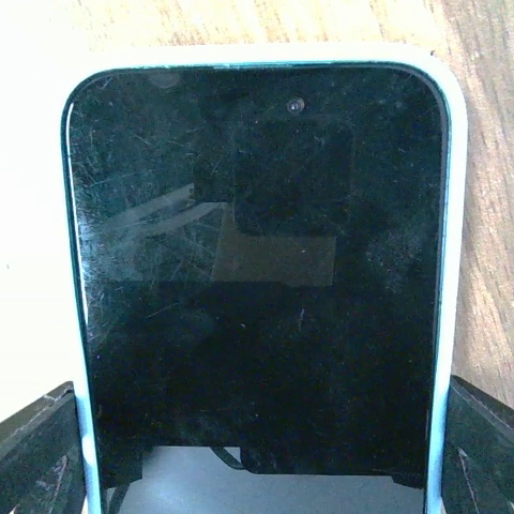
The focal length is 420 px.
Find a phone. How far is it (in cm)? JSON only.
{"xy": [266, 193], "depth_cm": 7.6}
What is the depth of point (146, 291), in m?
0.080
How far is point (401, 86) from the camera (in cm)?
7.2
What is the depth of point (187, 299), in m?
0.080
